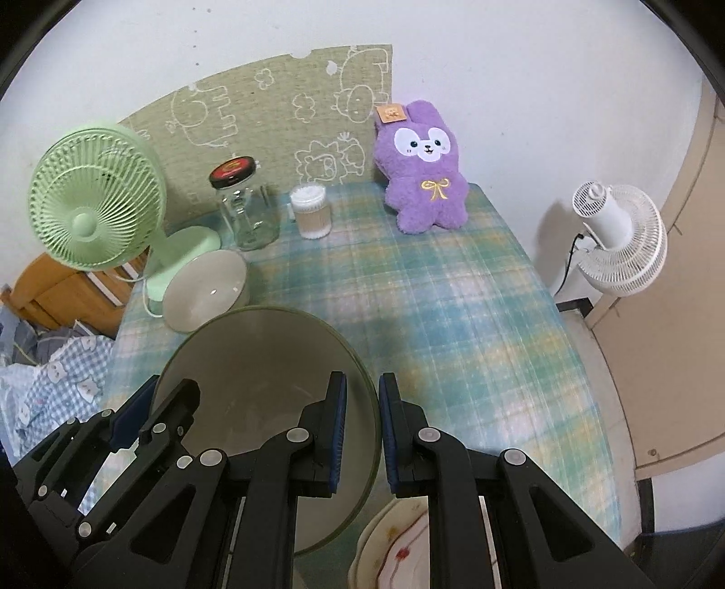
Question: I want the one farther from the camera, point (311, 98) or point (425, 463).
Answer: point (311, 98)

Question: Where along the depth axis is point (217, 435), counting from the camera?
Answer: 14.0 cm

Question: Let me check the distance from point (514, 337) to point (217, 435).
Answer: 32.6 cm

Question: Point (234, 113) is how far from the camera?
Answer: 33.8 cm

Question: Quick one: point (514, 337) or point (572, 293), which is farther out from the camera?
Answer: point (572, 293)

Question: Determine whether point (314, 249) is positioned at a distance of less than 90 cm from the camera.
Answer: yes

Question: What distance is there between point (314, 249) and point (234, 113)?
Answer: 27.5 cm

